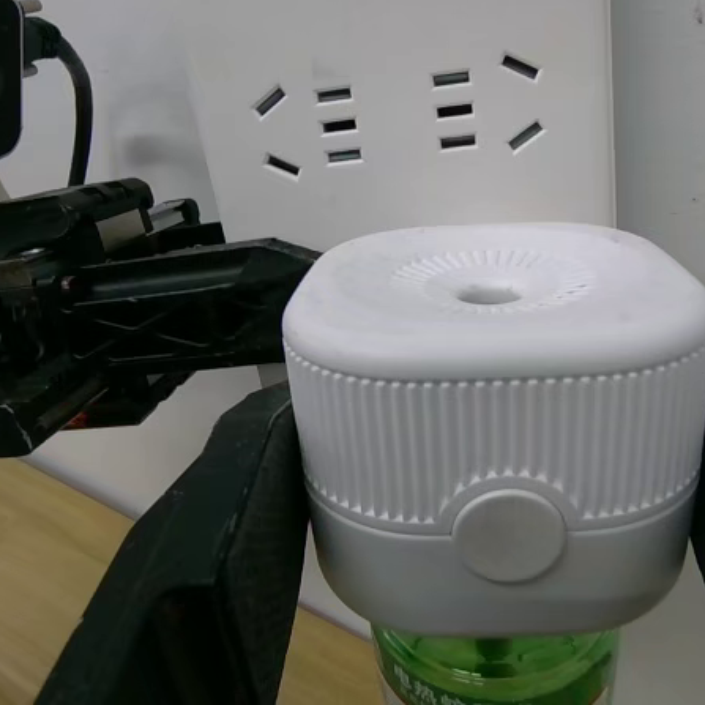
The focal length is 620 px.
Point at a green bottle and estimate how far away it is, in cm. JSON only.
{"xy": [494, 675], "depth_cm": 8.5}
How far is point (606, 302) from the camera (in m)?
0.075
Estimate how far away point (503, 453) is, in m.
0.069
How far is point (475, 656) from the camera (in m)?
0.084
